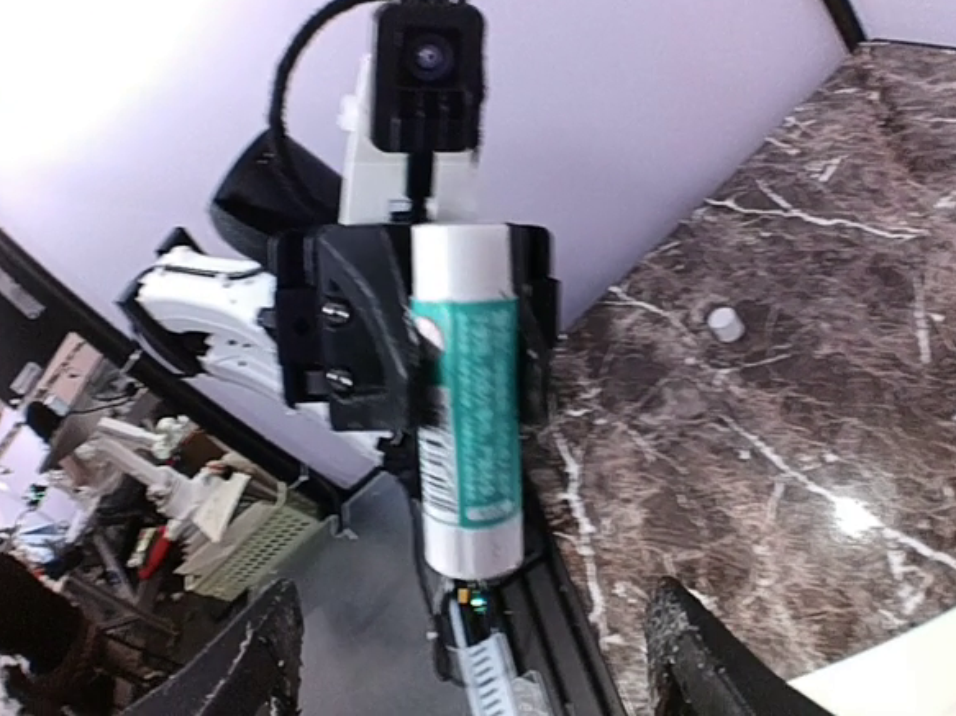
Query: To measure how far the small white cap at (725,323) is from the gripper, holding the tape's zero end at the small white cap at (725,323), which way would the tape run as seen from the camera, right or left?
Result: left
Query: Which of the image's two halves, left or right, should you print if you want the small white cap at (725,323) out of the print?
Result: left
